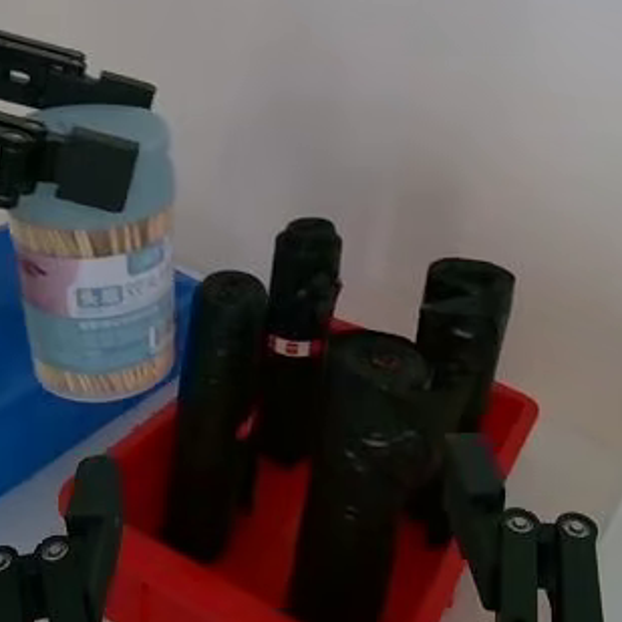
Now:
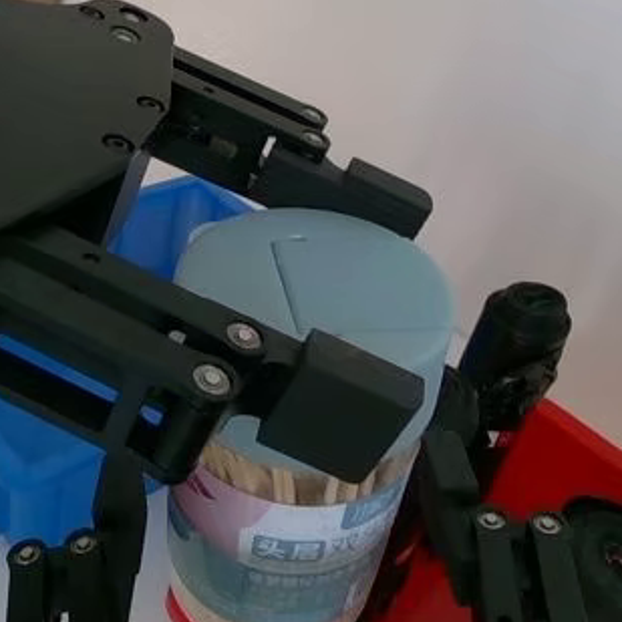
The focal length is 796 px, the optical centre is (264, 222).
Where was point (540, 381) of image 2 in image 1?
[328, 288]
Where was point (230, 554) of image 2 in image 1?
[64, 313]
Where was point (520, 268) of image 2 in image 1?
hidden
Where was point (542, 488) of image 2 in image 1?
hidden
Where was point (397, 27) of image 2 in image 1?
[186, 62]
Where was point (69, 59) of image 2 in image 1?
out of view
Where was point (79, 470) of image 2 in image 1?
out of view
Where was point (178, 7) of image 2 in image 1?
out of view
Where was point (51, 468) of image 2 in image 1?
out of view
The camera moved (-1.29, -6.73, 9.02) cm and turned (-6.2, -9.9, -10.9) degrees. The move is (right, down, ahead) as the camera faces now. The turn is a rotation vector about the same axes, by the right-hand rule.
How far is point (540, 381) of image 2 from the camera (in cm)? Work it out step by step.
In image 1: (328, 288)
Lens distortion: small
Corrected for the turn = (328, 288) rotated by (6.2, 9.9, 10.9) degrees = (463, 227)
Disparity in y = 227 - 381 = -154 px
Pixels from centre = 227 - 222 = 5 px
Depth = (focal length · move down - pixels from centre · move ahead) / disparity = (796 · (-6.73) - 5 · 9.02) / (-154) = (-5357.08 - 45.1) / (-154) = -5402.18 / (-154) = 35.1 cm
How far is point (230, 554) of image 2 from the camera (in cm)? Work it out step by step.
In image 1: (64, 313)
Lens distortion: small
Corrected for the turn = (64, 313) rotated by (6.2, 9.9, 10.9) degrees = (200, 200)
Disparity in y = 200 - 554 = -354 px
Pixels from centre = 200 - 222 = -22 px
Depth = (focal length · move down - pixels from centre · move ahead) / disparity = (796 · (-6.73) - (-22) · 9.02) / (-354) = (-5357.08 - (-198.44)) / (-354) = -5158.64 / (-354) = 14.6 cm
